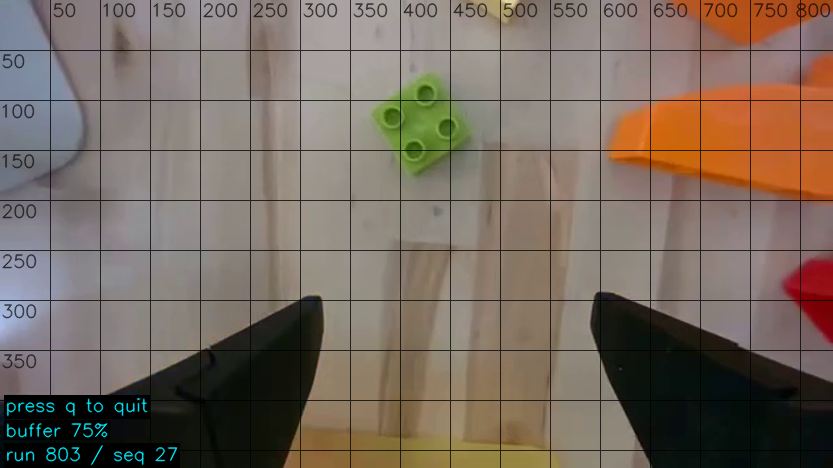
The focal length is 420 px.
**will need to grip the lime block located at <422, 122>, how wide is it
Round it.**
3 cm

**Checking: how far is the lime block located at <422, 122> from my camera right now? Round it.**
17 cm

